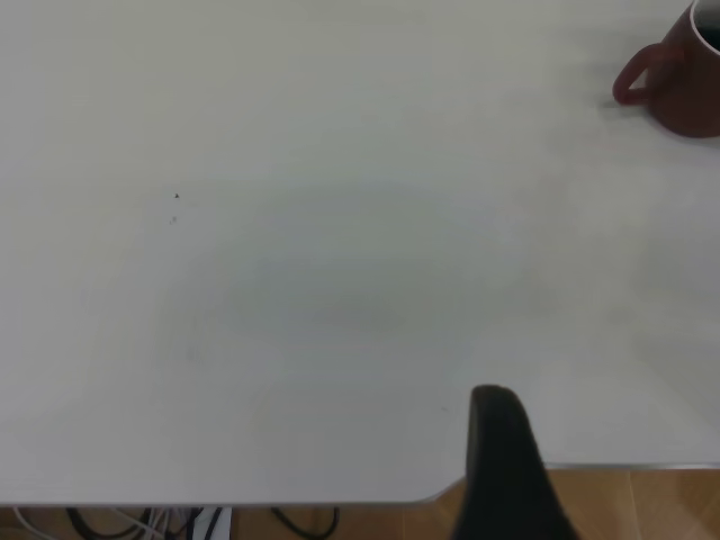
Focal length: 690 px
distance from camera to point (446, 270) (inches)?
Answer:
It's 20.5 in away.
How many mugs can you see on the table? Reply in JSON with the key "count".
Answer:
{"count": 1}
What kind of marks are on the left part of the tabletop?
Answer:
Small dark specks
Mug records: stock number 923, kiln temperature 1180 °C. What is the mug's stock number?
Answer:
923
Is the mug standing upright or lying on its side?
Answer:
Standing upright
